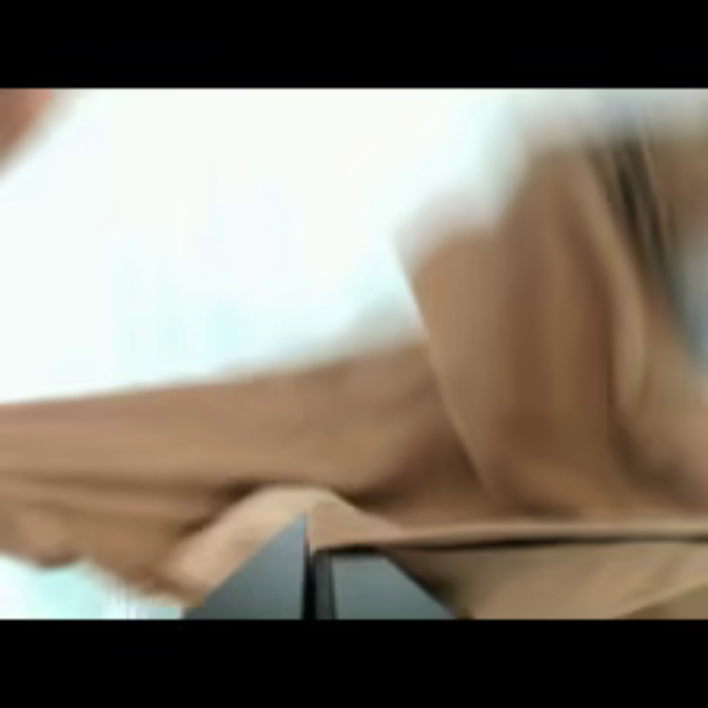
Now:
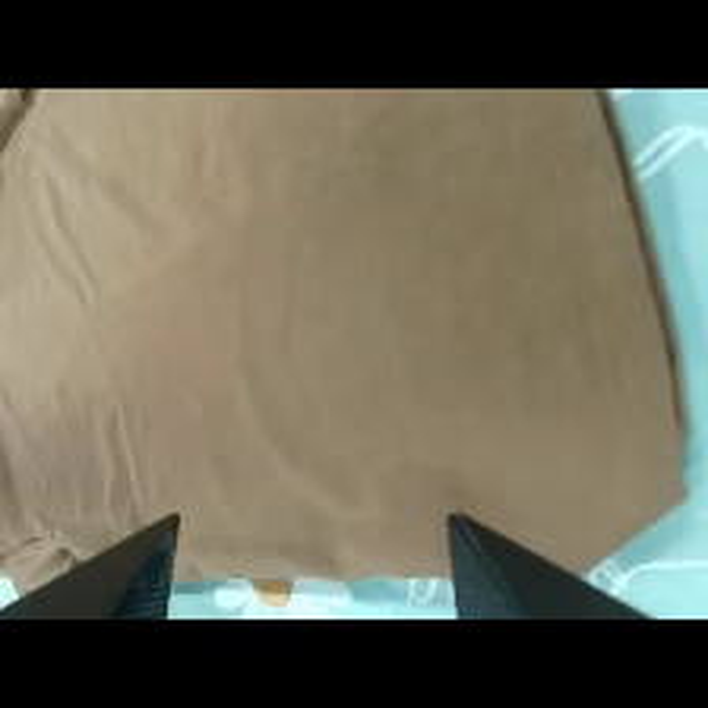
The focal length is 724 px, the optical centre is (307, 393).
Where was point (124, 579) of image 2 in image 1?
on the gripper
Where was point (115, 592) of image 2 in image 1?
on the gripper
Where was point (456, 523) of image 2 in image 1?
on the gripper
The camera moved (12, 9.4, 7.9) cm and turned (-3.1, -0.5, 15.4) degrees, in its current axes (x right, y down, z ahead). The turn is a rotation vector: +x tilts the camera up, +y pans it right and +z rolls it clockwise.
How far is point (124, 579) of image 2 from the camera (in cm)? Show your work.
In image 1: it moves with the camera, so can't triangulate
Estimated depth ~ 15.1 cm
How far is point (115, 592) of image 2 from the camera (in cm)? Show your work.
In image 1: it moves with the camera, so can't triangulate
Estimated depth ~ 14.6 cm
